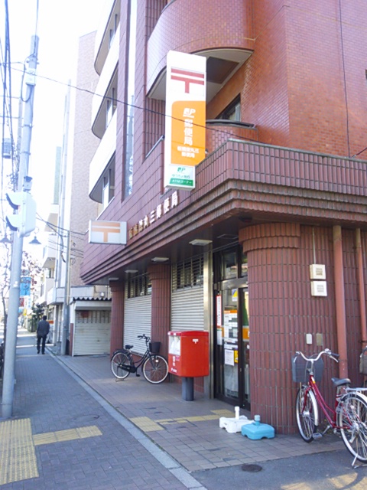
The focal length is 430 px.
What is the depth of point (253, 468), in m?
5.262
